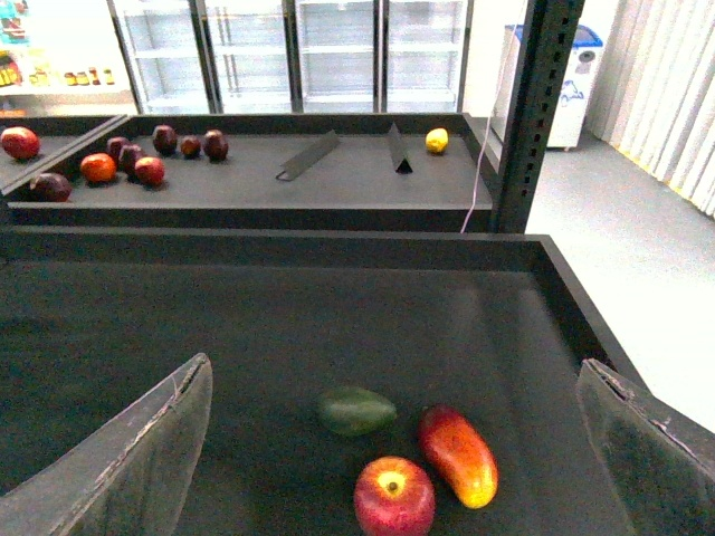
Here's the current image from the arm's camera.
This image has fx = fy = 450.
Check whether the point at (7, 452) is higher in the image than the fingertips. No
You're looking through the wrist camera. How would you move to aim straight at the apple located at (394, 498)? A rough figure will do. Right 27 mm, down 328 mm
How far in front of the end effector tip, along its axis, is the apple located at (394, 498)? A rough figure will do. 183 mm
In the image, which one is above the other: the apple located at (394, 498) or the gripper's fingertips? The gripper's fingertips
